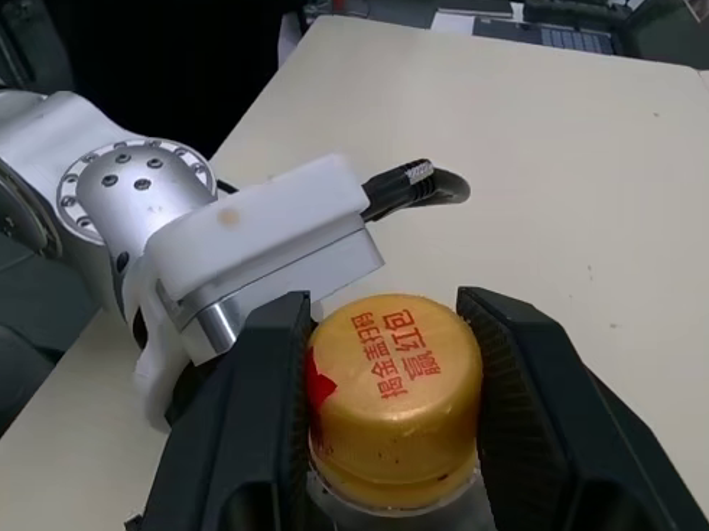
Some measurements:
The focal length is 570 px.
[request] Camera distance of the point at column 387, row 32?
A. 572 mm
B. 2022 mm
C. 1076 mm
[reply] A
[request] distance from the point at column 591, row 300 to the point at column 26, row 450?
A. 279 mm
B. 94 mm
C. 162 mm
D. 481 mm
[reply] A
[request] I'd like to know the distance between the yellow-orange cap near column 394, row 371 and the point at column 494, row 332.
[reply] 16 mm
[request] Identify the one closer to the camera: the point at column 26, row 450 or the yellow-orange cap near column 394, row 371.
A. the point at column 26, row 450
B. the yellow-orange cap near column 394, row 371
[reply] B
